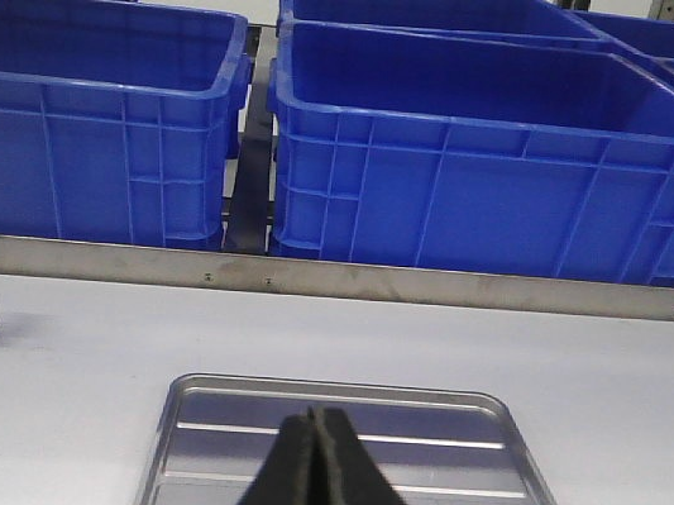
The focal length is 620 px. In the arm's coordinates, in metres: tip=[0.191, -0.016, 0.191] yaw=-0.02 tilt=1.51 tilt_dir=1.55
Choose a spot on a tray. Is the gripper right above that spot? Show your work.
Tray: at (218, 501)
Where the gripper would land: below the image
Offset right in the image ≈ -0.041 m
Offset up in the image ≈ 0.176 m
Image right, in the arm's axes = (cos(yaw), sin(yaw)) = (cos(-0.02), sin(-0.02)) = (1.000, -0.020)
Image up, in the arm's axes = (-sin(yaw), cos(yaw)) = (0.020, 1.000)
Move = offset right × image right + offset up × image up = -0.041 × (1.000, -0.020) + 0.176 × (0.020, 1.000) = (-0.037, 0.177) m
New position = tip + move = (0.191, -0.016) + (-0.037, 0.177) = (0.154, 0.161) m
Distance to move = √((-0.037)² + 0.177²) = 0.181 m
Lined up (within 0.02 m)? 0.181 ≥ 0.02, so no
